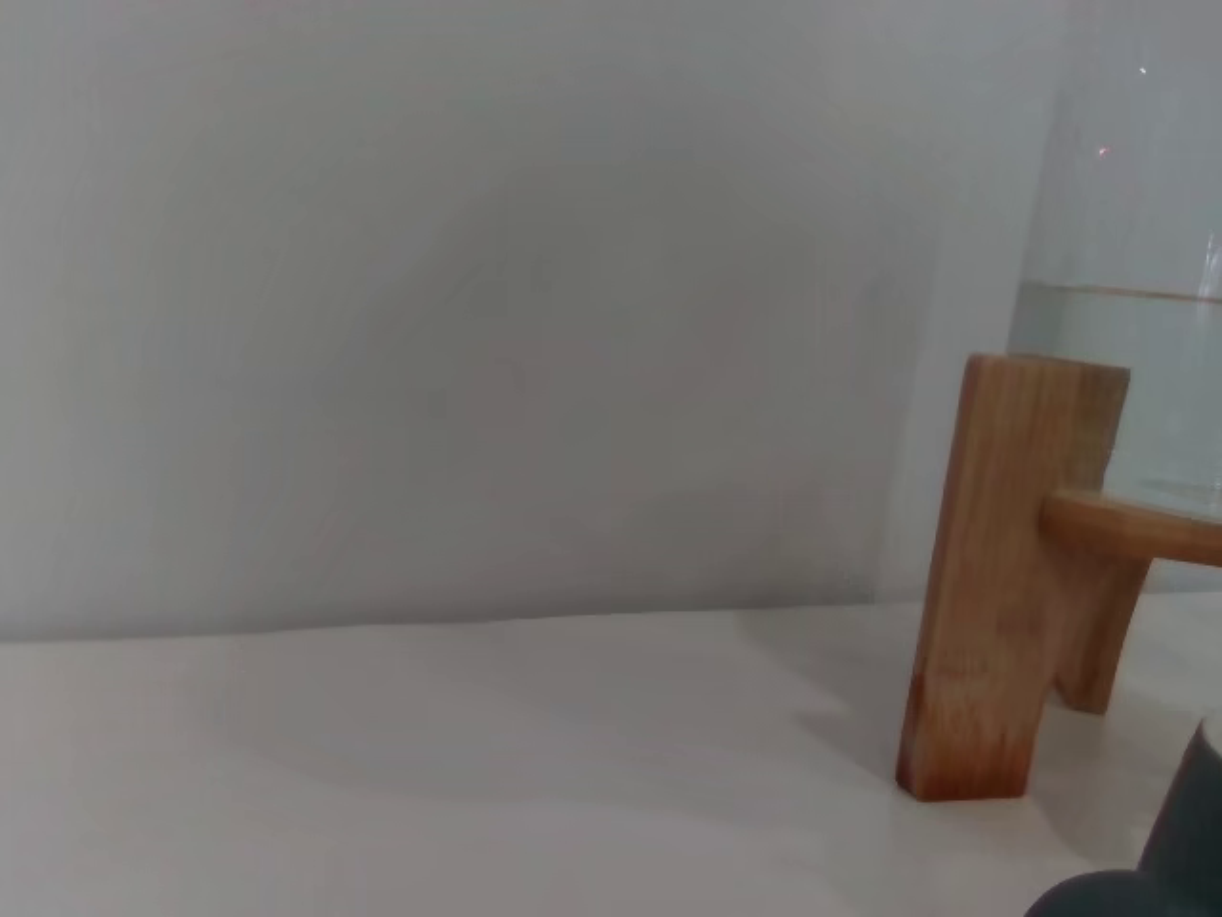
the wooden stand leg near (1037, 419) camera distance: 0.36 m
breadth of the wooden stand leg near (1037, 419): 0.04 m
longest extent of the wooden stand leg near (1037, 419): 0.14 m
